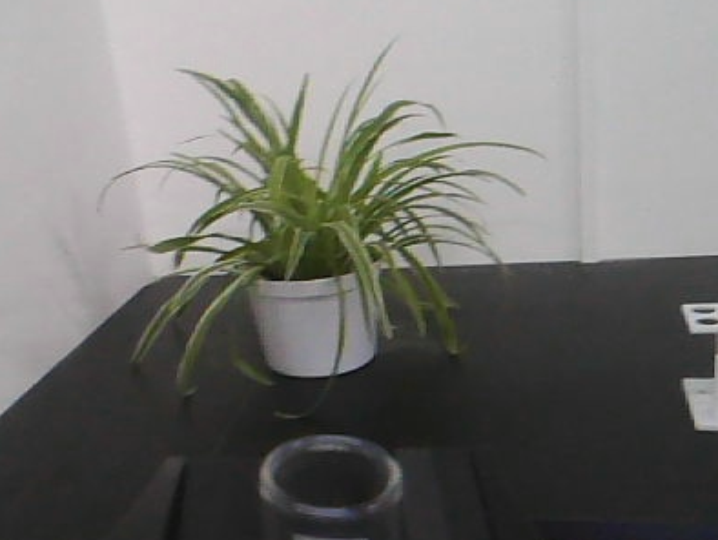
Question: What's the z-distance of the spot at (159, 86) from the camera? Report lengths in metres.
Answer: ~1.406m

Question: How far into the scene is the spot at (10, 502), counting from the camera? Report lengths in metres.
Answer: ~0.827m

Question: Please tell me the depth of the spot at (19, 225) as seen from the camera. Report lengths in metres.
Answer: ~1.076m

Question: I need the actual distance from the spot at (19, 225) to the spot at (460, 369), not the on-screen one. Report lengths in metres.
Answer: ~0.555m

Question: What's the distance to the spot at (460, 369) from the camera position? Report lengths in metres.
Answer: ~1.041m

